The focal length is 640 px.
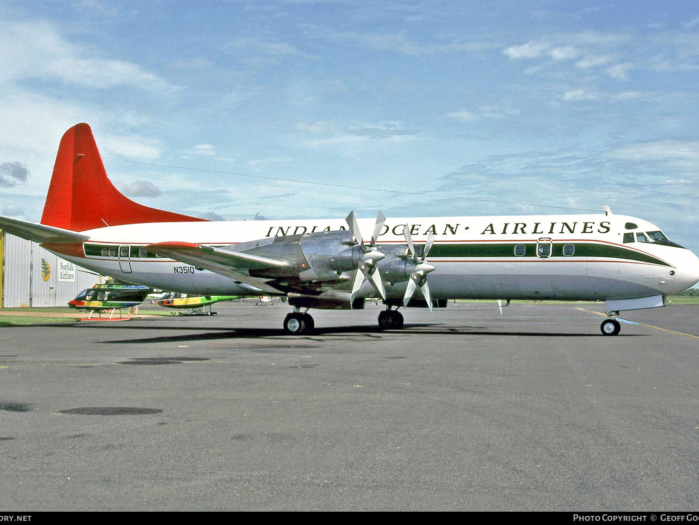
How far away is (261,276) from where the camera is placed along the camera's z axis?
25613 millimetres

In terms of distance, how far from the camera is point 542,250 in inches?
1044

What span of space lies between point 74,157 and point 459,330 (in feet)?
70.9

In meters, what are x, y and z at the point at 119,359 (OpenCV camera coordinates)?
(-6.03, 2.54, 16.72)

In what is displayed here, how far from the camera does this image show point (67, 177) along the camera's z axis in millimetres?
33167

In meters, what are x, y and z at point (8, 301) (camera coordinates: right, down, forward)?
(-34.73, 3.94, 65.04)

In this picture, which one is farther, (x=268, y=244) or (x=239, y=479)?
(x=268, y=244)

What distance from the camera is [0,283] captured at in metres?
64.3

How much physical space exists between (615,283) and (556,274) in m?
2.32

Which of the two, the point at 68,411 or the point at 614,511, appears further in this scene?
the point at 68,411

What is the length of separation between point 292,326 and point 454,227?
27.2ft

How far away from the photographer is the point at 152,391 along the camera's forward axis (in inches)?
449

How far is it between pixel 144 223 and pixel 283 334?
10698 millimetres

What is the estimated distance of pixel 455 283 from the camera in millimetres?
27865

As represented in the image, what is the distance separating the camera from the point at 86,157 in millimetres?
33361

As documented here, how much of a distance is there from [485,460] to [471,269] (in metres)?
21.0

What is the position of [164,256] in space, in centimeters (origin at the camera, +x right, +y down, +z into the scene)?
(-857, -29, 2957)

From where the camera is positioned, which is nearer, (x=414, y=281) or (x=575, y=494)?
(x=575, y=494)

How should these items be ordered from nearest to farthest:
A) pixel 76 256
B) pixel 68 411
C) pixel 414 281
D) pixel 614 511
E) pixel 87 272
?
pixel 614 511 < pixel 68 411 < pixel 414 281 < pixel 76 256 < pixel 87 272

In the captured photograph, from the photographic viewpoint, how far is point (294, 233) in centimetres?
2993

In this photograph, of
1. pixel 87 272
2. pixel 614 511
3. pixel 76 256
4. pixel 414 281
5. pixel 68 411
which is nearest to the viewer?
pixel 614 511

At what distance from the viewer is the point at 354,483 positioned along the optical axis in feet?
19.6

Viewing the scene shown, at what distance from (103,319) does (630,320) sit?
35.7m
